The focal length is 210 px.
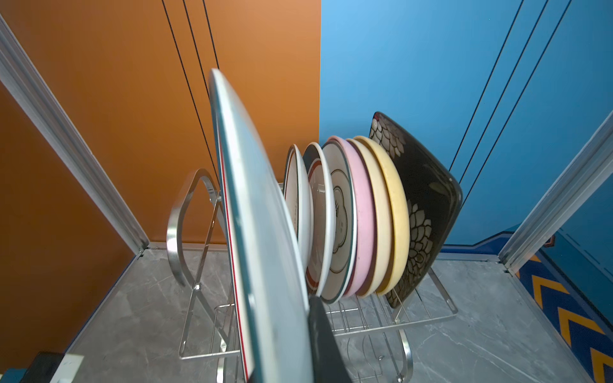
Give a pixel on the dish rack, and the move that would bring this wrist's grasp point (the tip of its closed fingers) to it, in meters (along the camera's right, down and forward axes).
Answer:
[171, 238], offset (-0.140, 0.005, 0.146)

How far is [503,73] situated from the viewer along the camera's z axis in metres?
0.402

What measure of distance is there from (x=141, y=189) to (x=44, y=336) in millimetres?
365

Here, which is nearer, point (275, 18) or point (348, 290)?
point (348, 290)

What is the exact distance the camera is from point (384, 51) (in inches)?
15.59

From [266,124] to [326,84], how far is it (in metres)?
0.154

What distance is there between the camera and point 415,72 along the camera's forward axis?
0.412 meters

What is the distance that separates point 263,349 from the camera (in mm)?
63

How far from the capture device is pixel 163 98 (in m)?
0.472

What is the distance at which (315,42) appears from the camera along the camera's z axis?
15.51 inches

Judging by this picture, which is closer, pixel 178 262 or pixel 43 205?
pixel 178 262

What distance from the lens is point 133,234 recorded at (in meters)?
0.726

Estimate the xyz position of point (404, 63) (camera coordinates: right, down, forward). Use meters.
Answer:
(0.198, -0.214, 0.404)

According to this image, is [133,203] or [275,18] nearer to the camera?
[275,18]

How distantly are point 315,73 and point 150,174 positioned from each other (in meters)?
0.512

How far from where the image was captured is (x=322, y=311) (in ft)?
0.268

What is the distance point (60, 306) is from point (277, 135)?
65.8 cm

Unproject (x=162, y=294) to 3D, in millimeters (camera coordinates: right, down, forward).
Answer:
(-380, 284, 600)
